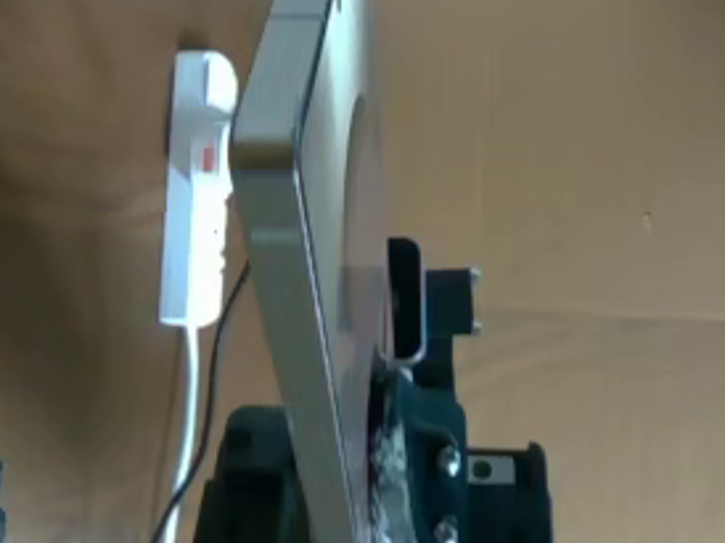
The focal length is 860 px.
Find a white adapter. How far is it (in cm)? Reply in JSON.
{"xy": [205, 78], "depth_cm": 64.6}
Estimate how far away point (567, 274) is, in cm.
98.6
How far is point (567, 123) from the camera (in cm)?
101.0
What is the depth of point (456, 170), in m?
1.037
